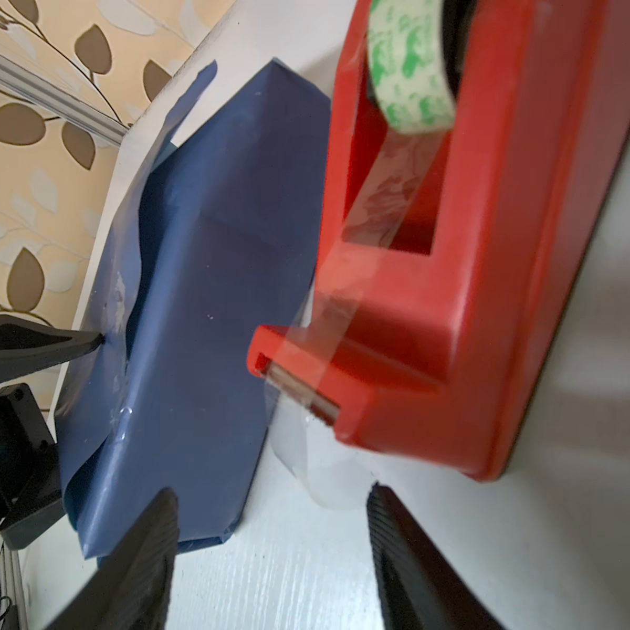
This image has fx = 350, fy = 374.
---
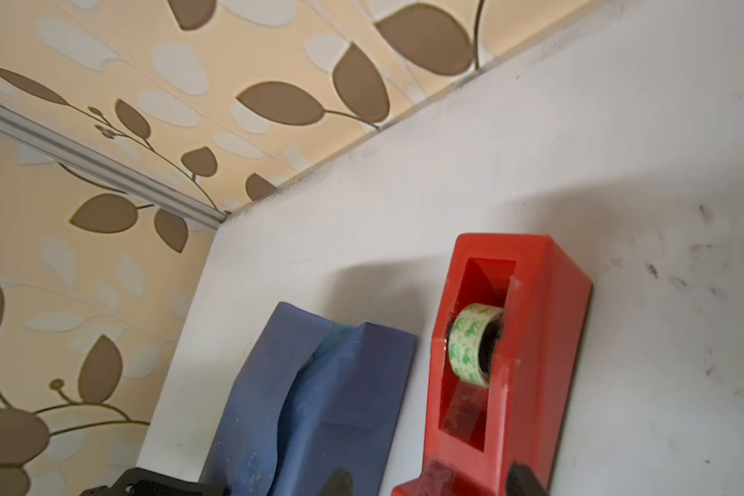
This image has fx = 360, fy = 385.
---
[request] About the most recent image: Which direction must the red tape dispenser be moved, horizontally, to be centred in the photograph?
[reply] left
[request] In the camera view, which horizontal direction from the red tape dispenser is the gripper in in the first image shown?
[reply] left
